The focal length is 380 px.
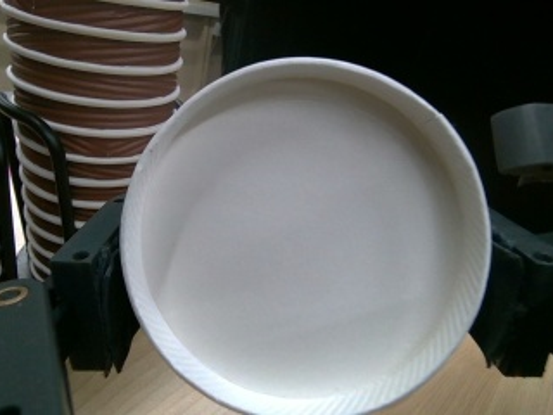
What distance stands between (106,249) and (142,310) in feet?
0.05

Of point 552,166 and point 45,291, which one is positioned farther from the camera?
point 552,166

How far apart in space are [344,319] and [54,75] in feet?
0.55

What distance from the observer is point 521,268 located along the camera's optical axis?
0.07 m

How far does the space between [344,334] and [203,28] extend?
77.12 inches

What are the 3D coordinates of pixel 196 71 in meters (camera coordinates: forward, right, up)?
(1.891, -0.413, 0.694)

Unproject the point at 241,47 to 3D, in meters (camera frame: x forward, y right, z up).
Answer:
(1.529, -0.147, 0.656)

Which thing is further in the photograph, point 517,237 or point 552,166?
point 552,166

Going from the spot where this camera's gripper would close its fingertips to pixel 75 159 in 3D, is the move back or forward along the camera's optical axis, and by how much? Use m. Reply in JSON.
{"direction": "forward", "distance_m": 0.066}

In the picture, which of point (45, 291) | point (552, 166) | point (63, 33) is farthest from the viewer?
point (63, 33)

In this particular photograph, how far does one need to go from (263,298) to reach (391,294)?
0.091 feet

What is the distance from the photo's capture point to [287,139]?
0.08 metres

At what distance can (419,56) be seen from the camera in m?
1.14

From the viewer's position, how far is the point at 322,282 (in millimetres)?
84

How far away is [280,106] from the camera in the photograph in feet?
0.26

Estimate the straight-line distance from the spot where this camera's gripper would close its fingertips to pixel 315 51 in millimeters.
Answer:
1480

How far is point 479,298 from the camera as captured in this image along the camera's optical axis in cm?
7.6

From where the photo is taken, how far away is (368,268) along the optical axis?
8.4cm

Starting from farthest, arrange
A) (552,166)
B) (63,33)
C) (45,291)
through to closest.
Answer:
(63,33)
(552,166)
(45,291)

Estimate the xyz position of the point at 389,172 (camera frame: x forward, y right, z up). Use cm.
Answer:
(8.4, 2.5, 0.8)

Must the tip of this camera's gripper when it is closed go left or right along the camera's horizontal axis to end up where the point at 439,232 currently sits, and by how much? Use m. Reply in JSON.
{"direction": "right", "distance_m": 0.033}

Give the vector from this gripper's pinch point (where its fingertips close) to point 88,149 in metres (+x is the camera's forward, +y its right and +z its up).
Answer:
(0.067, -0.095, 0.036)

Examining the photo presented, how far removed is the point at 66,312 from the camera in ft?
0.23

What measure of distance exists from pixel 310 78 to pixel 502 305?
0.199 feet

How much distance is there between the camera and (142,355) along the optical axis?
22.2cm

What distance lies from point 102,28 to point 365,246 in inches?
5.79

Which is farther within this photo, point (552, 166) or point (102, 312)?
point (552, 166)
